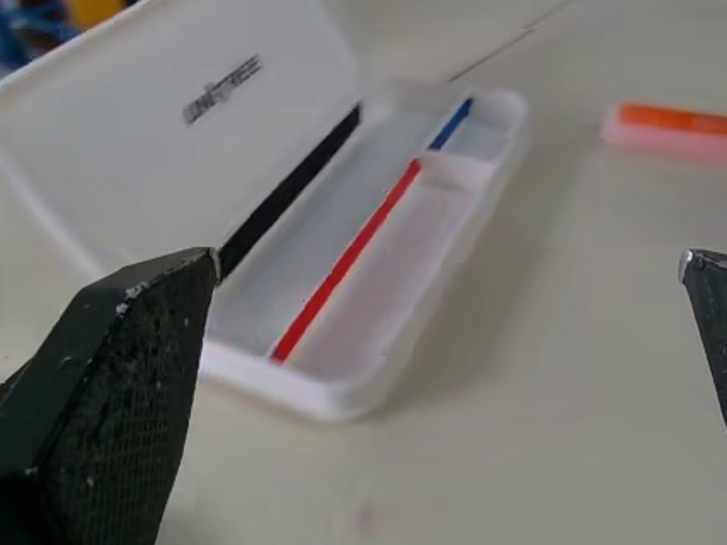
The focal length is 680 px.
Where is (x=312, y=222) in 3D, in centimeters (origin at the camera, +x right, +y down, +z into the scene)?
(-2.3, -2.3, 30.2)

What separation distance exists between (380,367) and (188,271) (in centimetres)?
14.1

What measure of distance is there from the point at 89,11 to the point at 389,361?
0.268 m

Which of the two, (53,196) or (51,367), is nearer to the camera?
(51,367)

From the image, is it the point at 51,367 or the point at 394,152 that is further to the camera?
the point at 394,152

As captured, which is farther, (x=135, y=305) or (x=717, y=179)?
(x=717, y=179)

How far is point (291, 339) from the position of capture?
24.5 centimetres

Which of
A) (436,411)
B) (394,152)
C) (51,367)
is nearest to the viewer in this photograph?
(51,367)

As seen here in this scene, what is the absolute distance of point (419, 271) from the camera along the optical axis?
0.898 ft

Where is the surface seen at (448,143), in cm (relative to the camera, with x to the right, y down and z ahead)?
(4.3, -6.6, 34.0)

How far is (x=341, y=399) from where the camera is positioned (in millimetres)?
223

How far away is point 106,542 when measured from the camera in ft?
0.222

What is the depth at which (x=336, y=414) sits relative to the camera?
0.226 meters

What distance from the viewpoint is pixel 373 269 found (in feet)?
0.907

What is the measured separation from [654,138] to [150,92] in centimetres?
23.5

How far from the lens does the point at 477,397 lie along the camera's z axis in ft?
0.747

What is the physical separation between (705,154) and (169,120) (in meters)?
0.249

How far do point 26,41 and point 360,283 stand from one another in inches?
10.74

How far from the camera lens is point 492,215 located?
0.297 m

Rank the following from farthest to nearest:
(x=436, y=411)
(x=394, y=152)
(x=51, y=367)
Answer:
(x=394, y=152) → (x=436, y=411) → (x=51, y=367)

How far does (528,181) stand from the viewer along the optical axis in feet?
1.027

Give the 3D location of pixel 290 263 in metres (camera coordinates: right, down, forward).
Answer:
(-0.030, -0.004, 0.283)
